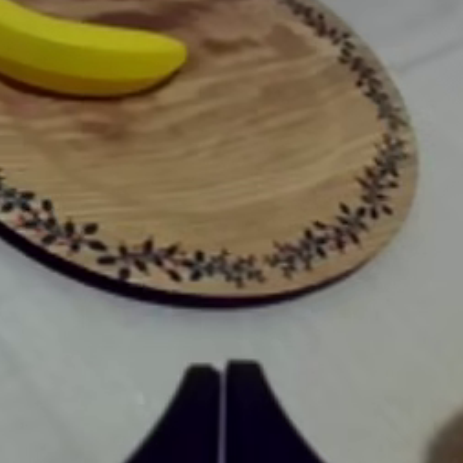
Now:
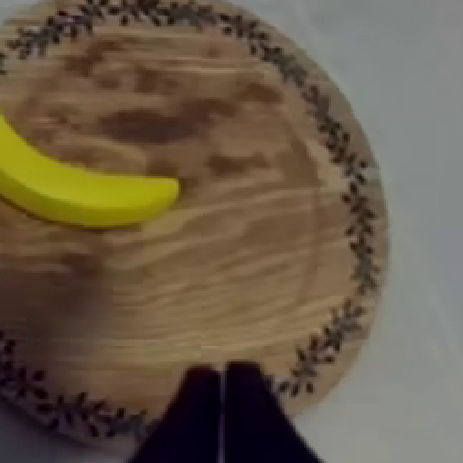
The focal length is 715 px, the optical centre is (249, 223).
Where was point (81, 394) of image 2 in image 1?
[146, 242]
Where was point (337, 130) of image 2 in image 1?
[311, 12]
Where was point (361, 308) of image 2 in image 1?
[401, 140]
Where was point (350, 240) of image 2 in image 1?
[362, 90]
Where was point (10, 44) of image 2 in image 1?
out of view
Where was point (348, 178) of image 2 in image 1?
[338, 46]
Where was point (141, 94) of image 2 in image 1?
[118, 0]
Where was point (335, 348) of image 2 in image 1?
[394, 174]
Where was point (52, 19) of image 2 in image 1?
out of view
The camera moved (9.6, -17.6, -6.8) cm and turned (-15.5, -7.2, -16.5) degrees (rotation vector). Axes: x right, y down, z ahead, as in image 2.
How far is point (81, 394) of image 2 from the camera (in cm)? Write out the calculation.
Same point in image 1: (146, 242)
Lens distortion: too large to triangulate
Estimated depth ≈ 37.4 cm
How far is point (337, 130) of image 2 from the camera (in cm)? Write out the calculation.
Same point in image 1: (311, 12)
Lens distortion: too large to triangulate
Estimated depth ≈ 47.9 cm
